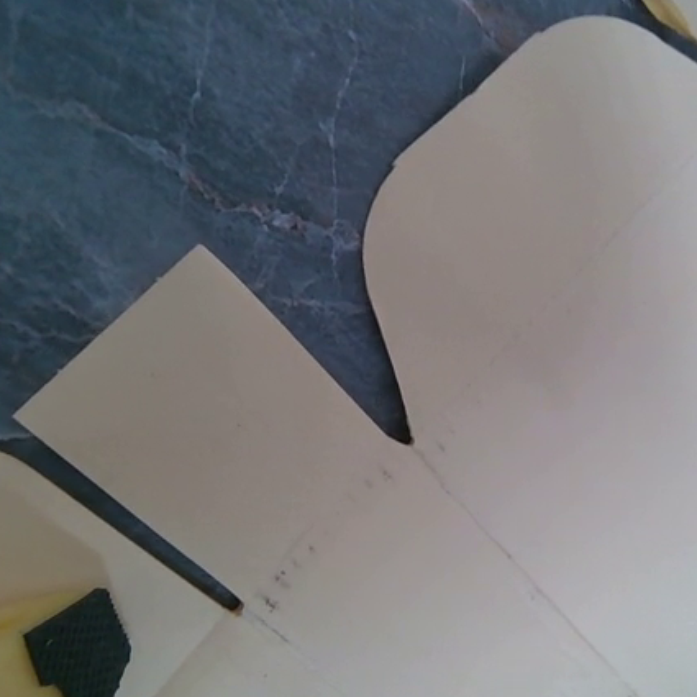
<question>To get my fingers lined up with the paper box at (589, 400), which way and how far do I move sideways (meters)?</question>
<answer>right 0.036 meters</answer>
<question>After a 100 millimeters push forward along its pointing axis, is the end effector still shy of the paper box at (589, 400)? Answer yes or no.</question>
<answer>no</answer>
